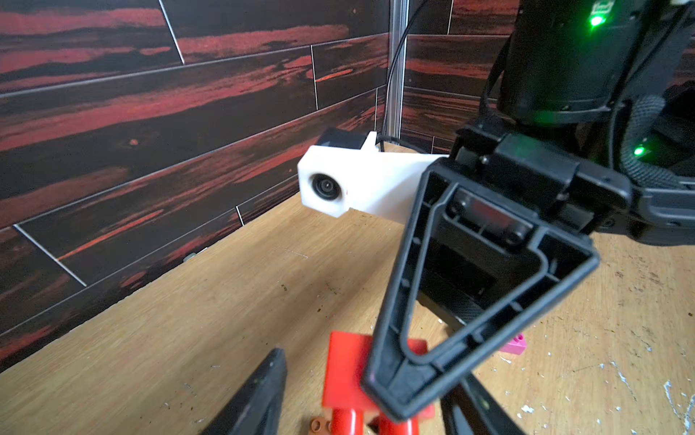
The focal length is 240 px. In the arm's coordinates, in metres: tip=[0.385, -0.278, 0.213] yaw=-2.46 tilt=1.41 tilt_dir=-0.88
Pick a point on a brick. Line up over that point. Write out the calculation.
Brick: pixel (344, 373)
Where the gripper would land: (356, 358)
Gap right in the picture ~ -0.003 m
Gap up in the picture ~ -0.009 m
Picture right, in the arm's axes = (cos(yaw), sin(yaw)) = (cos(-2.46), sin(-2.46)) = (-0.777, -0.630)
Picture up, in the arm's axes = (-sin(yaw), cos(yaw)) = (0.630, -0.777)
Move = gap right * picture right + gap up * picture up = -0.003 * (-0.777, -0.630) + (-0.009) * (0.630, -0.777) = (-0.003, 0.009) m
Target = tip + move = (0.385, -0.278) + (-0.003, 0.009) = (0.382, -0.269) m
Distance to move = sqrt((-0.003)**2 + 0.009**2) = 0.009 m
Lined up before the move (within 0.02 m)? 0.009 < 0.02, so yes
